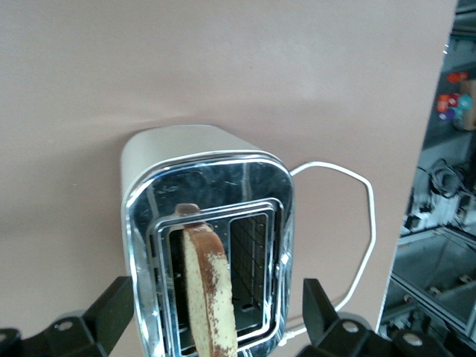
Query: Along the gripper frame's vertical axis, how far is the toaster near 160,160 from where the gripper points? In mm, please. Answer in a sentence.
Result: For the arm to point straight at the toaster near 160,160, its up/down shift in the gripper's frame is 68 mm up.
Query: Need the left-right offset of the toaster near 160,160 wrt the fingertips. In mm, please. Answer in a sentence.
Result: Seen from the wrist camera, the toaster near 160,160 is offset from the fingertips by 50 mm left.
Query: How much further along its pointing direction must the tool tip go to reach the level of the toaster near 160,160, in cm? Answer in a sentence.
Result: Along the gripper's pointing direction, the toaster near 160,160 lies ahead of the fingertips by 6.6 cm.
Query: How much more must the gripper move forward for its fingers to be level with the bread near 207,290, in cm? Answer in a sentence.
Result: The remaining forward travel before the fingers are even with the bread near 207,290 is 1.9 cm.
